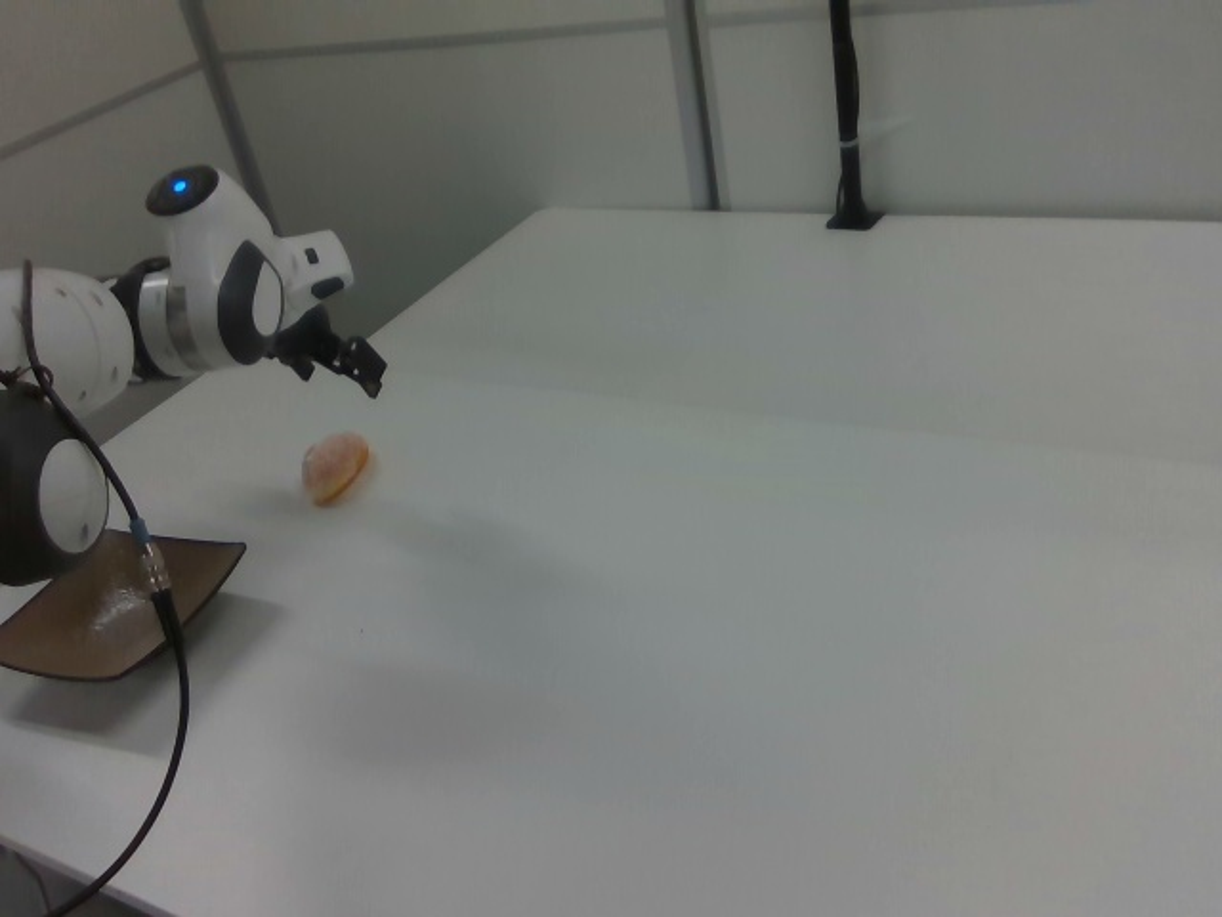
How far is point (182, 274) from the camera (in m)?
1.023
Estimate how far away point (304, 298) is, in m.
1.157
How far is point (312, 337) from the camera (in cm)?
120.9
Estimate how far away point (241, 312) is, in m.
1.026
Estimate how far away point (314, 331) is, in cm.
120.8
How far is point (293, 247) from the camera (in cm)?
116.8
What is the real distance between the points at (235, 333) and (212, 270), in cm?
5.9
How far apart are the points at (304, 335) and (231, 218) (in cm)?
18.0
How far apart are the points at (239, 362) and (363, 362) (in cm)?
21.1
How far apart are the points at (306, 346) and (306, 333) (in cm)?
1.8
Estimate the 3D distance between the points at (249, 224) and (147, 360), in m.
0.154
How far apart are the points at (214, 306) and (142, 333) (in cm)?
7.3
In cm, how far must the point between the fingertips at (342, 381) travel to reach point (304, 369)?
4.6
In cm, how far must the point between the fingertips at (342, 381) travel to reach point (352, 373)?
7.4
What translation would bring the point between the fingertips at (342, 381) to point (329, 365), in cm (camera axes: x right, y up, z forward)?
0.5, 1.1, -8.3
